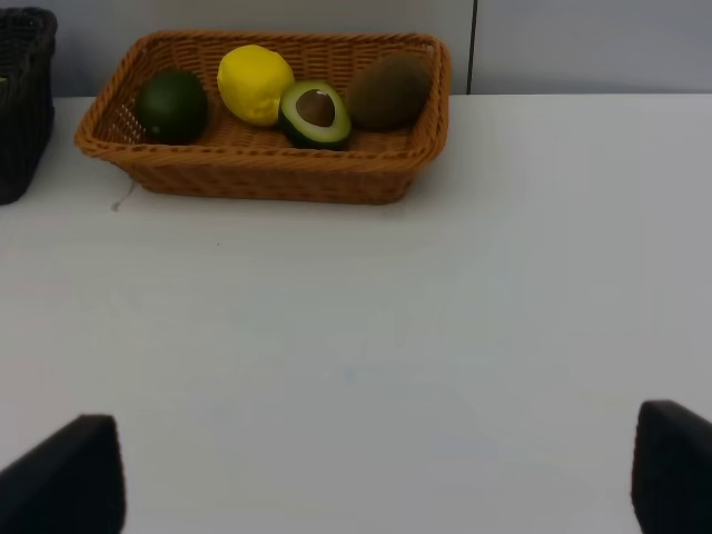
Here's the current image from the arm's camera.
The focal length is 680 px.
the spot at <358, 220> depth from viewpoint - 548 millimetres
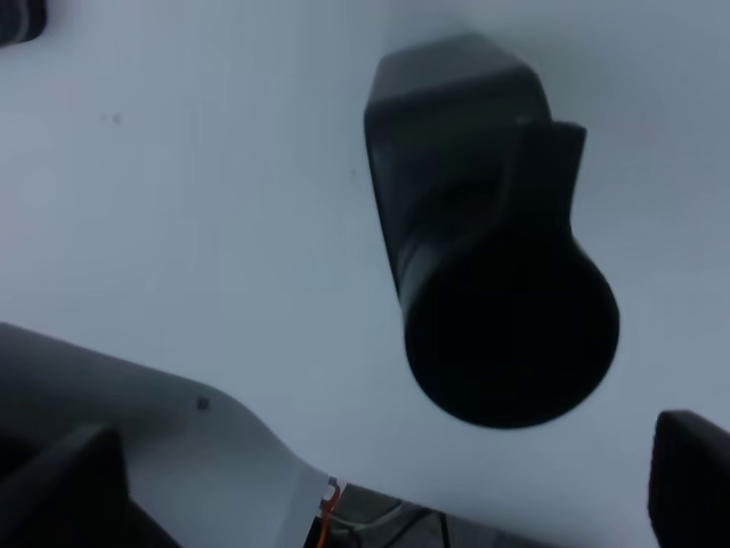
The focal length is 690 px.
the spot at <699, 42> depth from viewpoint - 224 millimetres
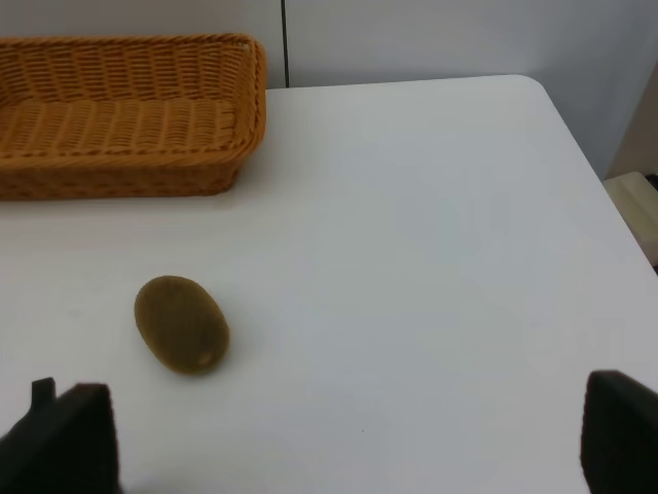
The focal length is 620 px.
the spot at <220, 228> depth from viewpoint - 523 millimetres
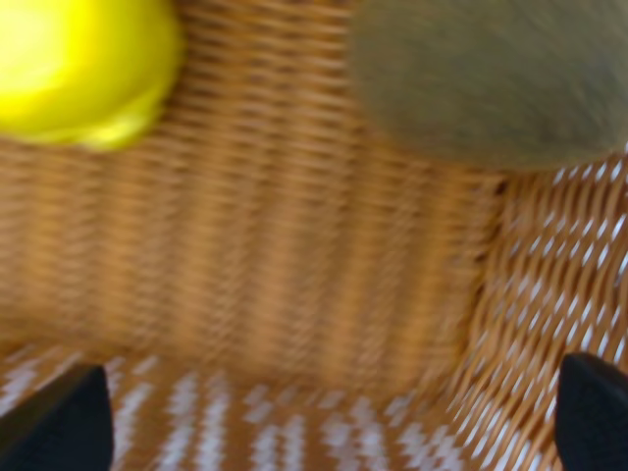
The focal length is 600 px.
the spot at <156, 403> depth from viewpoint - 206 millimetres
